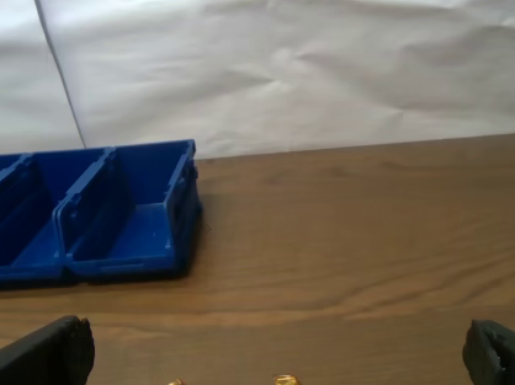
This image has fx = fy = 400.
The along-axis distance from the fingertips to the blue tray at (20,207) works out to 29.8 centimeters.
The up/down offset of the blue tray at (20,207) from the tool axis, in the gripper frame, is 14.0 centimeters down.
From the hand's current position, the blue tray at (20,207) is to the left.
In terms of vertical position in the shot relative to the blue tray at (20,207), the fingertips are further down.
